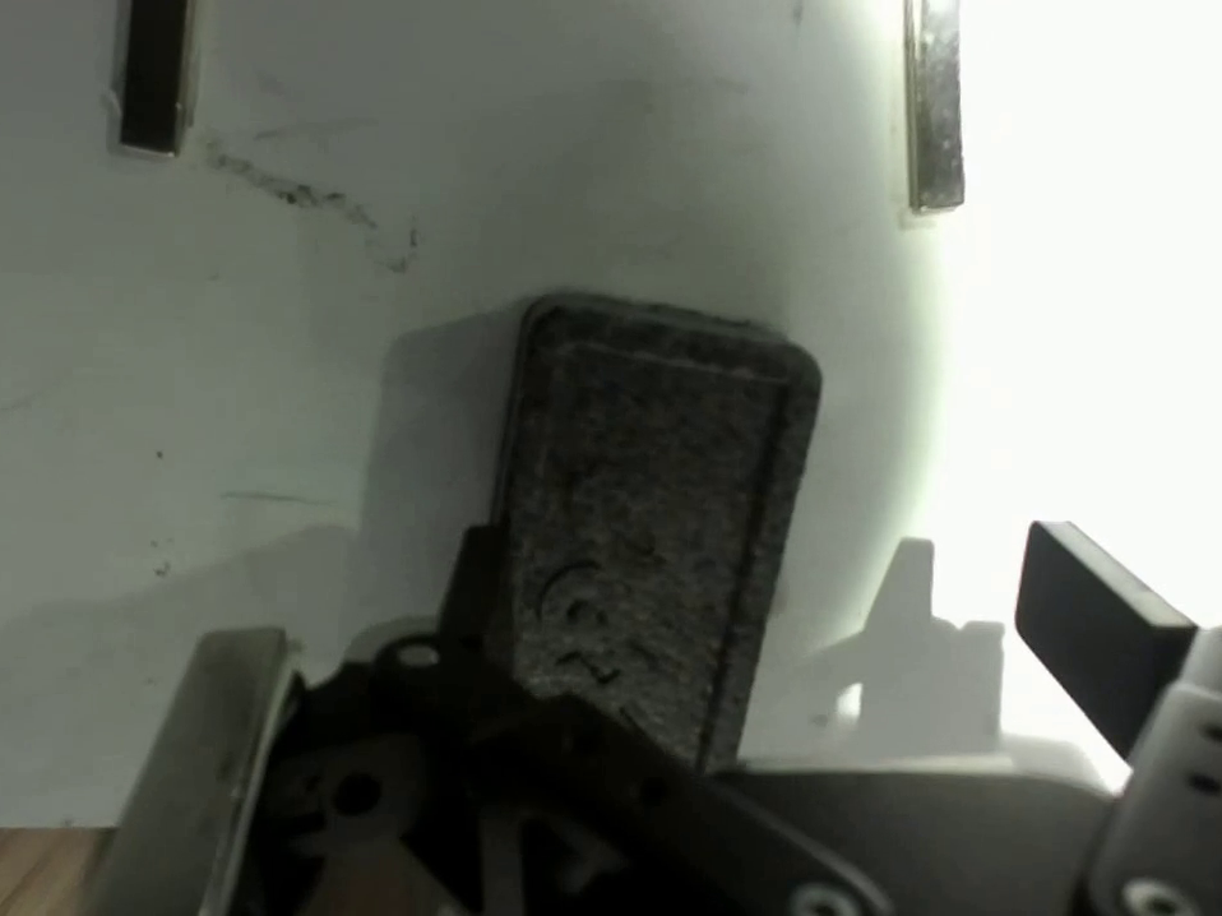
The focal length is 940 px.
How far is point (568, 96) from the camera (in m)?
0.172
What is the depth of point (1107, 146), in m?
0.182
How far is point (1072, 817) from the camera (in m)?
0.089
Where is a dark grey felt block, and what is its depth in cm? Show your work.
Pixel: (662, 410)
Edges: (499, 493), (779, 559)
Span in pixels = √((779 - 499)² + (559 - 493)²) = 288 px
Real span ≈ 5.4 cm
Distance from the camera = focal length · real span / span in pixels = 940 · 5.4 / 288 = 17.6 cm
